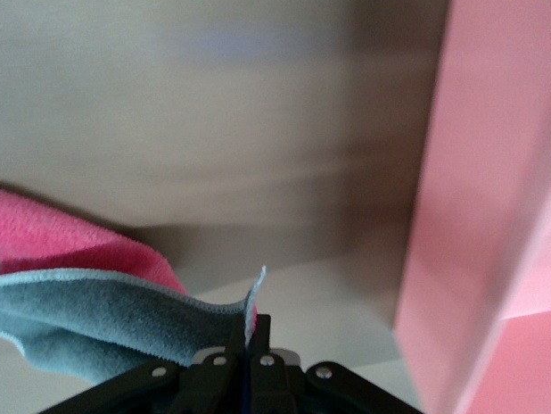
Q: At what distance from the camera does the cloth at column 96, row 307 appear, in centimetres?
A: 18.4 cm
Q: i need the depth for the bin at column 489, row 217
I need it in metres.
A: 0.161 m
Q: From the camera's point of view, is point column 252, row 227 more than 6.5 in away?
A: Yes
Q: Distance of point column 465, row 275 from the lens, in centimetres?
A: 18.6 cm
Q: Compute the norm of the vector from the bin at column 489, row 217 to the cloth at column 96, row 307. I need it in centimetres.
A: 20.4 cm
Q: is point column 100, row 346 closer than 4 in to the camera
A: No
